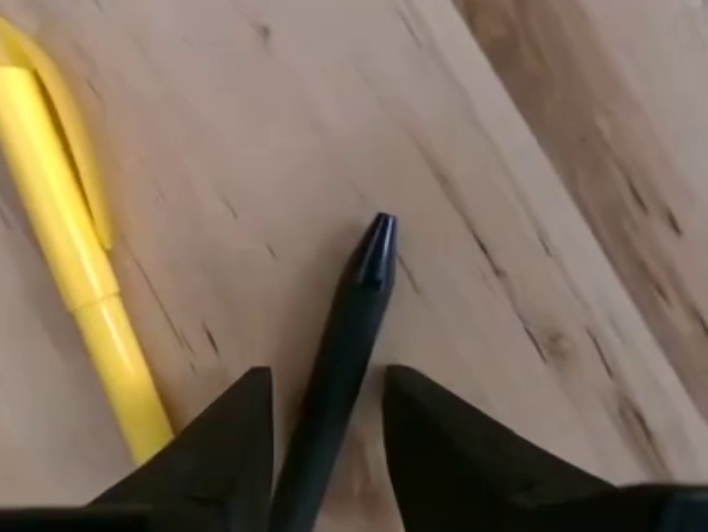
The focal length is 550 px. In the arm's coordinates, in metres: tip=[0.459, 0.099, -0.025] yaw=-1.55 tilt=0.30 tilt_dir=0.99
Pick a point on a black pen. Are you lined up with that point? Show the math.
Black pen: pixel (336, 368)
Spot straight below the gripper: (326, 386)
Error right in the picture ~ 0.005 m
Error up in the picture ~ 0.013 m
Picture right, in the arm's axes = (cos(yaw), sin(yaw)) = (cos(-1.55), sin(-1.55)) = (0.021, -1.000)
Picture up, in the arm's axes = (-sin(yaw), cos(yaw)) = (1.000, 0.021)
Move = error right * picture right + error up * picture up = 0.005 * (0.021, -1.000) + 0.013 * (1.000, 0.021) = (0.013, -0.005) m
Target = tip + move = (0.459, 0.099) + (0.013, -0.005) = (0.472, 0.094) m
Length of the move = sqrt(0.013**2 + (-0.005)**2) = 0.014 m
Lined up (within 0.02 m)? 0.014 < 0.02, so yes
